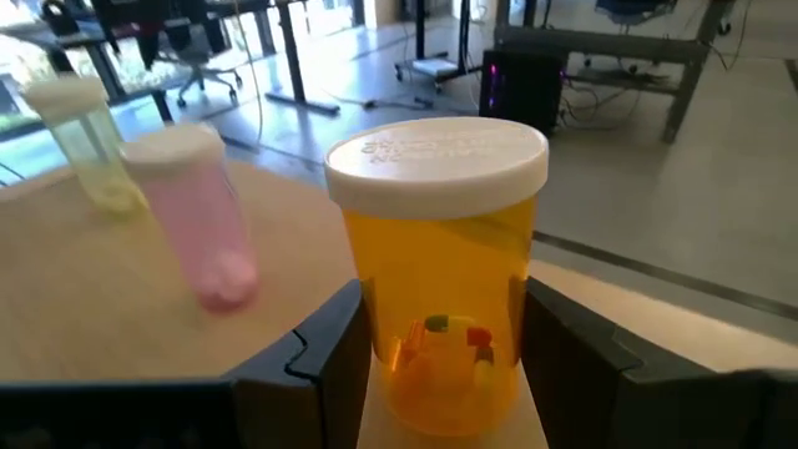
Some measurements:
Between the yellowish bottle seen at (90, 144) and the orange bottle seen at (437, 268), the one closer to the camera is the orange bottle.
